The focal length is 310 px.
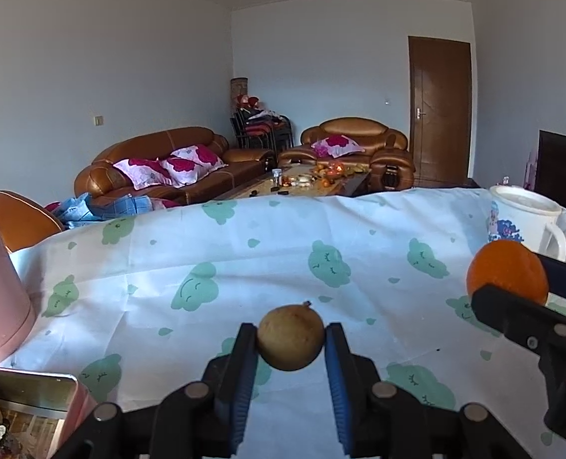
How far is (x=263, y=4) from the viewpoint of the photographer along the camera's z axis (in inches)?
146.68

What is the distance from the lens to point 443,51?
323.1 centimetres

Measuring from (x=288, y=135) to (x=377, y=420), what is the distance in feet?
14.12

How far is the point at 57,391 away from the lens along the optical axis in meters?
0.14

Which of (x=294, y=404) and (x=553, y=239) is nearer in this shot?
(x=294, y=404)

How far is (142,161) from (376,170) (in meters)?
2.24

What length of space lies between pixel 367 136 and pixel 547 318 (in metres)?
3.77

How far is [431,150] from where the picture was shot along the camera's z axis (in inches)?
148.66

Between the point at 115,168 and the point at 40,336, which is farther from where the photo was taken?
the point at 115,168

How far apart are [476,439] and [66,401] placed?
22.2 cm

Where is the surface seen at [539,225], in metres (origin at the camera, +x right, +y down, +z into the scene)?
(0.276, -0.012, 0.245)

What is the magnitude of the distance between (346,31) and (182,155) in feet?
9.35

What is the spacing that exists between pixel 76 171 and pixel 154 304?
260.0cm

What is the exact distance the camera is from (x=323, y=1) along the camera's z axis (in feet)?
11.36

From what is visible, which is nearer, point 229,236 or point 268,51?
point 229,236

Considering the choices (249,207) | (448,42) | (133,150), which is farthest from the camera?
(448,42)

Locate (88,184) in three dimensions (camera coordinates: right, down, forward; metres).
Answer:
(-1.550, -0.393, 2.068)

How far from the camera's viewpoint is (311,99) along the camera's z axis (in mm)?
4053

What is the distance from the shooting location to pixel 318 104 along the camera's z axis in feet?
13.29

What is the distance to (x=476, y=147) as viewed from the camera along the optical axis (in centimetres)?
350.3

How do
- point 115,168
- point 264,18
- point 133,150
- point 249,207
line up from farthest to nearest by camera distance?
point 264,18
point 133,150
point 115,168
point 249,207

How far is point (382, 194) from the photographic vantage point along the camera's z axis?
40.2 cm

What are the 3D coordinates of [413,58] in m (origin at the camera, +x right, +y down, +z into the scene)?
(1.730, -2.371, 3.413)
